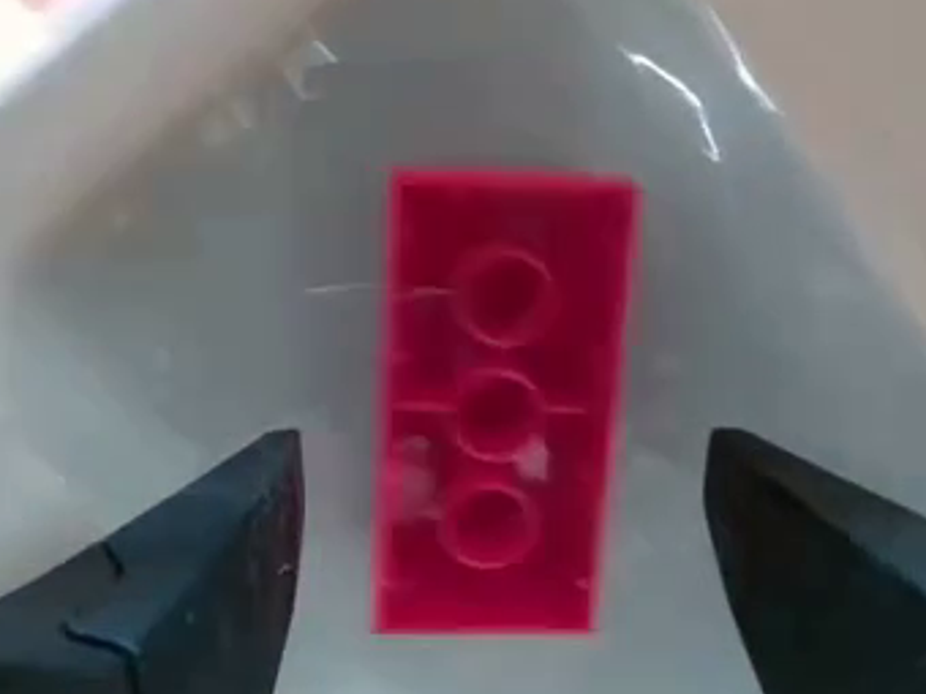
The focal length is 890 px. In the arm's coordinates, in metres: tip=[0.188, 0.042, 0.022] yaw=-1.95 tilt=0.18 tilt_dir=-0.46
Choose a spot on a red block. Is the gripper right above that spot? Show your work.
Red block: at (507, 240)
Going straight down, the gripper lands at: (509, 455)
Gap right in the picture ~ -0.001 m
Gap up in the picture ~ 0.027 m
Picture right, in the arm's axes = (cos(yaw), sin(yaw)) = (cos(-1.95), sin(-1.95)) = (-0.370, -0.929)
Picture up, in the arm's axes = (-sin(yaw), cos(yaw)) = (0.929, -0.370)
Move = gap right * picture right + gap up * picture up = -0.001 * (-0.370, -0.929) + 0.027 * (0.929, -0.370) = (0.025, -0.009) m
New position = tip + move = (0.188, 0.042) + (0.025, -0.009) = (0.213, 0.033) m
Distance to move = sqrt(0.025**2 + (-0.009)**2) = 0.027 m
Lined up (within 0.02 m)? 0.027 >= 0.02, so no
